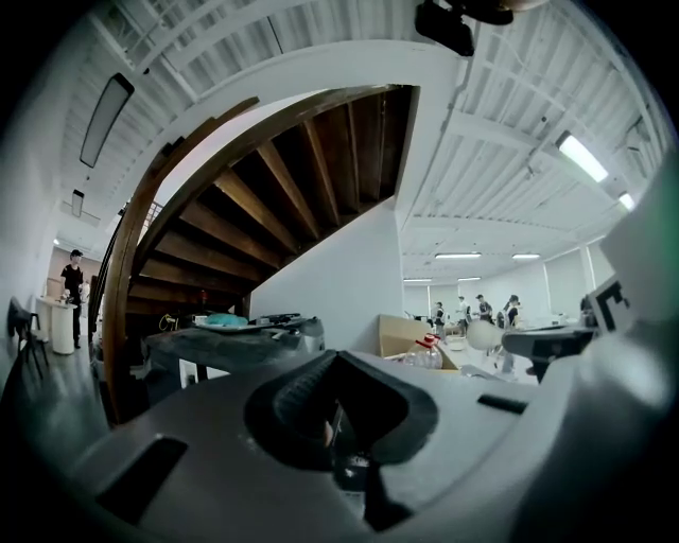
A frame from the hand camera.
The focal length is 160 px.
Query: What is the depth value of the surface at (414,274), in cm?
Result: 465.0 centimeters.
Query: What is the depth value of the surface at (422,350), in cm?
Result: 88.6 centimeters.
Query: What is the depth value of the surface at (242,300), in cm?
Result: 175.1 centimeters.
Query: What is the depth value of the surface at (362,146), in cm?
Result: 105.7 centimeters.
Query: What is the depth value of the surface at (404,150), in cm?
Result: 112.6 centimeters.
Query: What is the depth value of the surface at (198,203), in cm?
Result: 72.3 centimeters.
